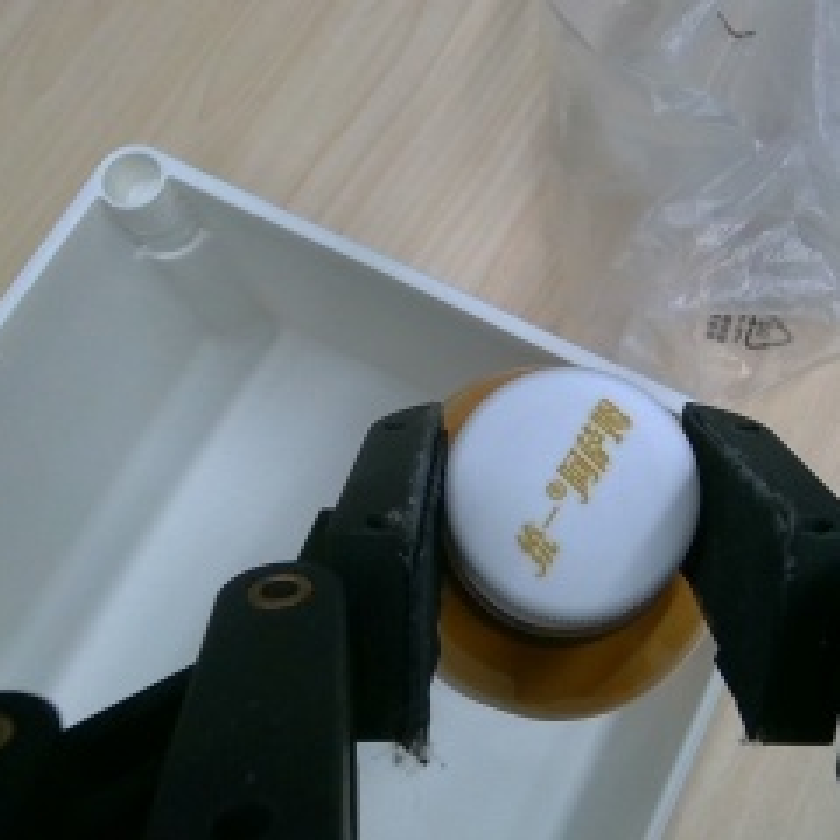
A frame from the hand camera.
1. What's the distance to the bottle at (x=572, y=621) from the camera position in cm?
8.7 centimetres
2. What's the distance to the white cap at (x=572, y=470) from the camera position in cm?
9.1 centimetres
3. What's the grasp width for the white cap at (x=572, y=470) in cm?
3.0 centimetres
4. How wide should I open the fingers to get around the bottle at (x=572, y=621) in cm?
2.8 centimetres
